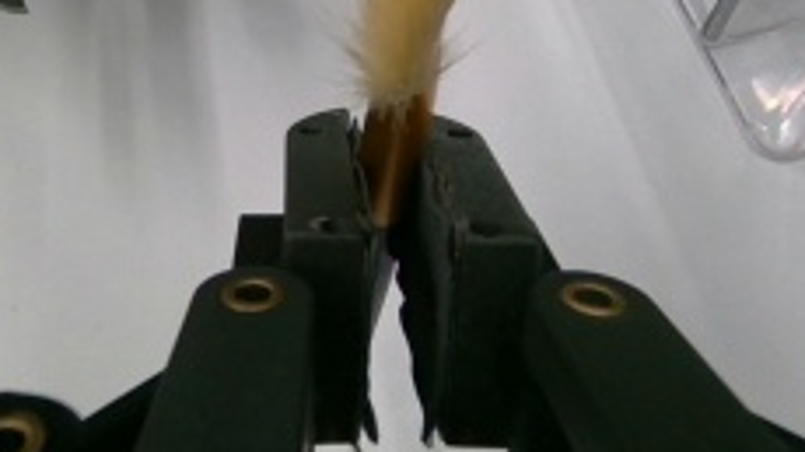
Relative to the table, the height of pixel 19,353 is 0cm.
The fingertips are 13cm off the table.
